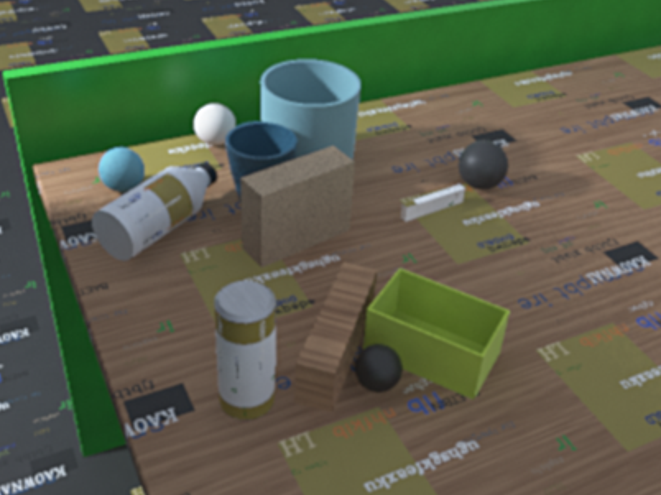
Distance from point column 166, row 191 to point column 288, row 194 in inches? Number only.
5.9
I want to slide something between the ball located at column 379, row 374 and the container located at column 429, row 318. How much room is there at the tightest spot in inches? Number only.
0.4
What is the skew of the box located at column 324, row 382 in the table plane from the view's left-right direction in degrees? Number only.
73
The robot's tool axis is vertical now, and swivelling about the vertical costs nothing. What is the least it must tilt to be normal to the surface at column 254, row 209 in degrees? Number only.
90
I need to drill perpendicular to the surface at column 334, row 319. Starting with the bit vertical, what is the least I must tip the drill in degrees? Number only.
0
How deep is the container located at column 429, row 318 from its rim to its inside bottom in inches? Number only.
2.3
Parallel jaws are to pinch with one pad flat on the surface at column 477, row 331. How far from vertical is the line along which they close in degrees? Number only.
90
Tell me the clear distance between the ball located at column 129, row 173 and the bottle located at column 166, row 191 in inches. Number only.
1.3
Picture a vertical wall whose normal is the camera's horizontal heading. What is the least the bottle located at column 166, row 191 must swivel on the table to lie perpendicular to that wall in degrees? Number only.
32
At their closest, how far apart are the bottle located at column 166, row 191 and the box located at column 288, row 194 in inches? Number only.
2.9
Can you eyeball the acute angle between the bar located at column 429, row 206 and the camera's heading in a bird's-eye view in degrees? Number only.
57
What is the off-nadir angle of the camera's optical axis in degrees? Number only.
51
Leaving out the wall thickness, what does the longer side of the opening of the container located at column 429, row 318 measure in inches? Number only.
4.7
